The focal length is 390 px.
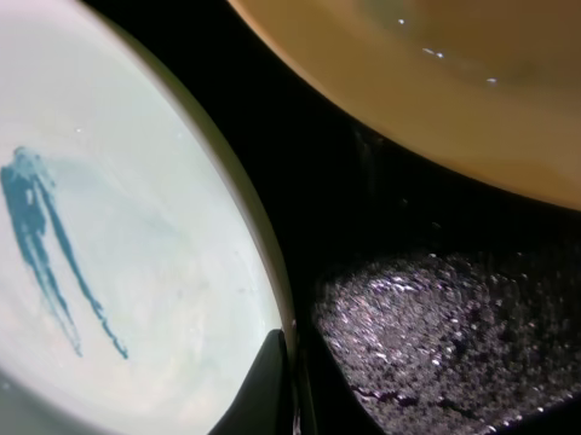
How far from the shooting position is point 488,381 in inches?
4.23

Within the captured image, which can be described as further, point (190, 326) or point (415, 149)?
point (190, 326)

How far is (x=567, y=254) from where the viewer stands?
9.0 cm

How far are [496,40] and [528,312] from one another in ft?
0.212

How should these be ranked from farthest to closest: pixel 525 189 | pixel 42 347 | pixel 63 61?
1. pixel 42 347
2. pixel 63 61
3. pixel 525 189

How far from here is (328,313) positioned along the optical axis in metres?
0.115

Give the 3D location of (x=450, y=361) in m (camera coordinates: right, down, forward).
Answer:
(0.044, 0.040, 0.109)

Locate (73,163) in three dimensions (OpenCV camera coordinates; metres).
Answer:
(-0.063, -0.016, 0.112)

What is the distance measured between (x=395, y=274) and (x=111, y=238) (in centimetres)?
8.3

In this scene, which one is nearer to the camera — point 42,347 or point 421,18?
point 421,18

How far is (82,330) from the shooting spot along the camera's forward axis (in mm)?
136

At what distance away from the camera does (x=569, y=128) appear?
0.073 meters

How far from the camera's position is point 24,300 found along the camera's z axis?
0.462 ft

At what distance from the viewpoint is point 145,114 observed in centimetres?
10.0

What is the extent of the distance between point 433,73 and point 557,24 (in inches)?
0.86

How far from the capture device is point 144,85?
0.097 m

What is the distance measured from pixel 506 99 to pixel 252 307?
0.256 ft

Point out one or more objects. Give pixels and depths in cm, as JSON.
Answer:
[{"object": "teal scribble", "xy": [26, 214], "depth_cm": 12.5}]
